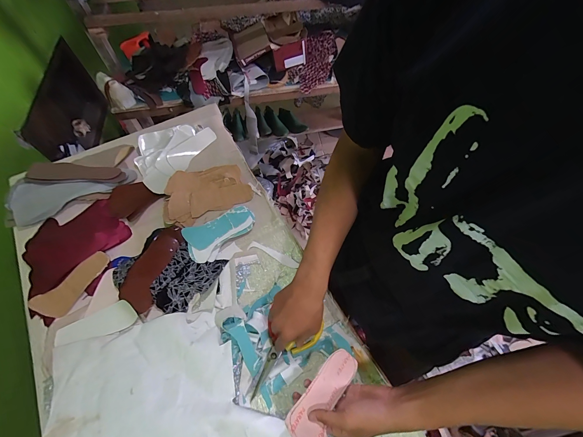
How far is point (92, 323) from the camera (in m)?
0.559
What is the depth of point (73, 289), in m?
0.613
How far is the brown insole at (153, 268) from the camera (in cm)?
62.2
